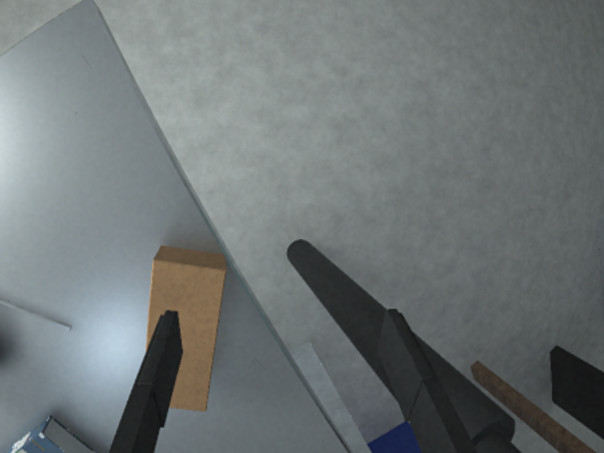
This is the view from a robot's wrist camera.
hey which is further back, the surface at [437, 162] or the box seen at [198, 310] That's the surface at [437, 162].
In this photo, does the surface at [91, 233] lie less than 0.46 metres from the point the shot was taken from? True or false? True.
Distance, the surface at [294, 221] to the surface at [433, 71]? Round it. Just about 0.7 metres.
At what distance from the camera does the surface at [368, 289] appear? Round it. 1.3 metres.
What is the distance between the box seen at [198, 310] and the surface at [91, 233], measured point to point? Round it. Looks like 0.1 metres.
Guess how far the surface at [468, 214] is from the lens. Round it. Estimated at 1.4 metres.
